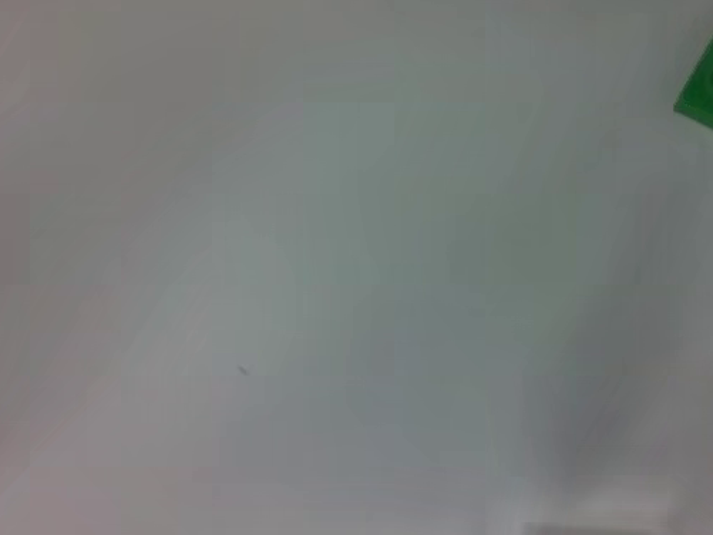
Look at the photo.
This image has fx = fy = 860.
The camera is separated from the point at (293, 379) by 0.232 m.
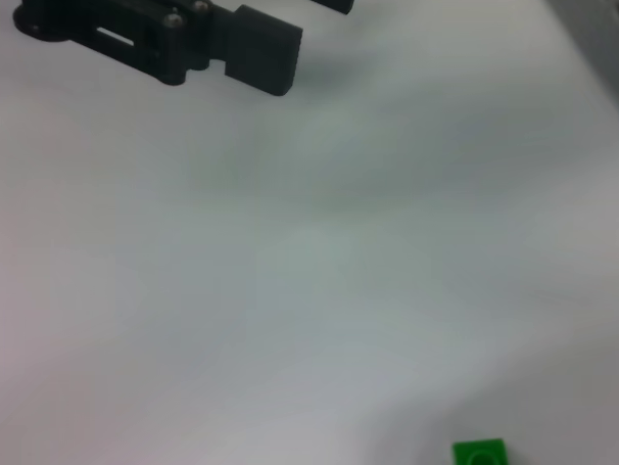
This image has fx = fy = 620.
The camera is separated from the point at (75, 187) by 0.260 m.
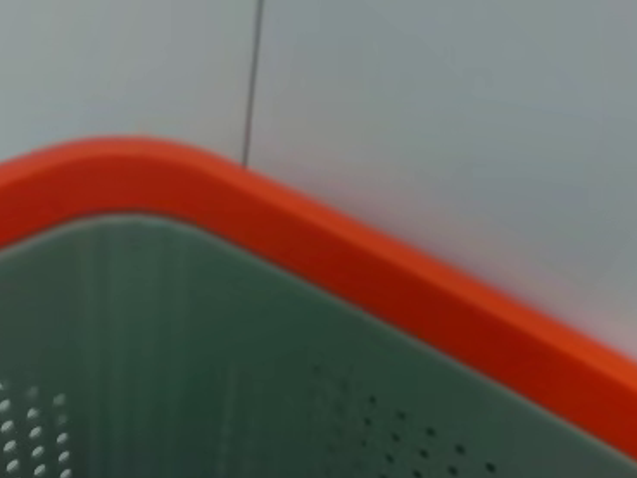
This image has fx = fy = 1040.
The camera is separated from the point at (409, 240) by 0.320 m.
